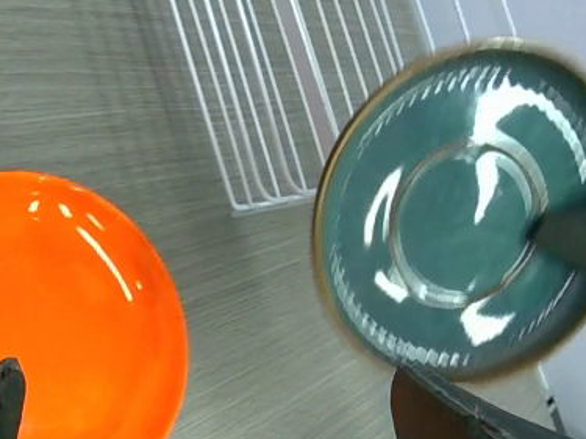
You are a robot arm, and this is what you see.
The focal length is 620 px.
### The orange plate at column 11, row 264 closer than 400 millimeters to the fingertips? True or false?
true

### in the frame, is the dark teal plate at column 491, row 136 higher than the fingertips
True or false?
true

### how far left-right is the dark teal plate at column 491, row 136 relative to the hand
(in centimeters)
11.0 centimeters right

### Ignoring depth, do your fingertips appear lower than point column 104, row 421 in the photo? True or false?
false

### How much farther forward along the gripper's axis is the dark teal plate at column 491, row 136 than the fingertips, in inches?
about 4.9 inches

